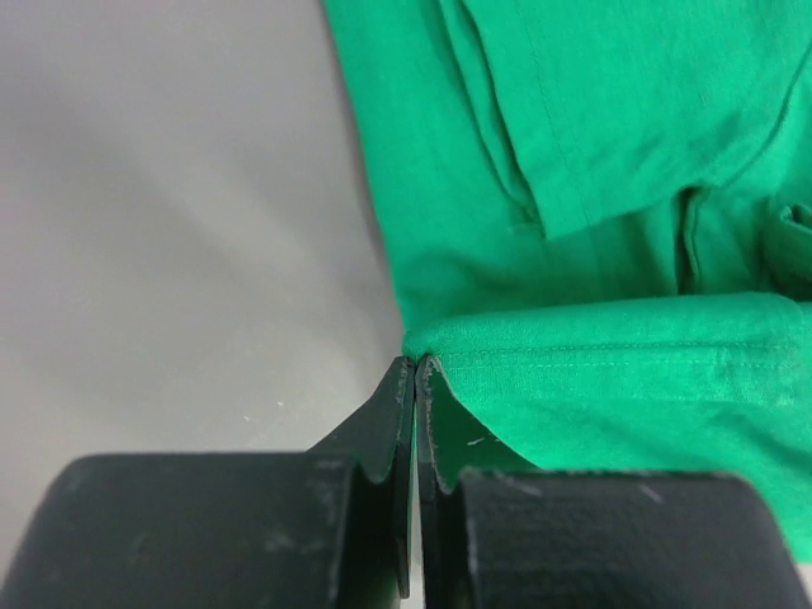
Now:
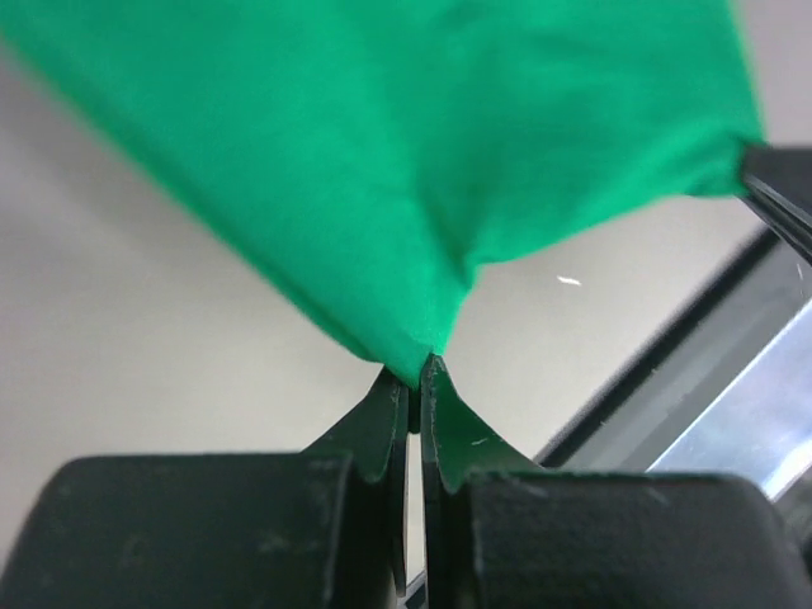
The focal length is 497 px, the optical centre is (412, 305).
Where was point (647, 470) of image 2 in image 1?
on the gripper
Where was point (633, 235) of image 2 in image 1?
out of view
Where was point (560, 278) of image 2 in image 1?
out of view
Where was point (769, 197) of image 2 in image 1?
moved
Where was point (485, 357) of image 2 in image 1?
out of view
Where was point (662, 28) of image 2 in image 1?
out of view
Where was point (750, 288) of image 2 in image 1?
out of view
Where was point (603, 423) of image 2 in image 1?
out of view
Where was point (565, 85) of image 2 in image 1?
out of view
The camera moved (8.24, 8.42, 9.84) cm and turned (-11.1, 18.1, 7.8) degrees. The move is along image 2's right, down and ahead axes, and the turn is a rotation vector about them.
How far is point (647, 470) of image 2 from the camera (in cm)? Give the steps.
Same point in image 1: it moves with the camera, so can't triangulate
Depth ≈ 3.3 cm
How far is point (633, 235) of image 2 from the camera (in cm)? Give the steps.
Same point in image 1: out of view, so can't triangulate
Depth ≈ 29.9 cm
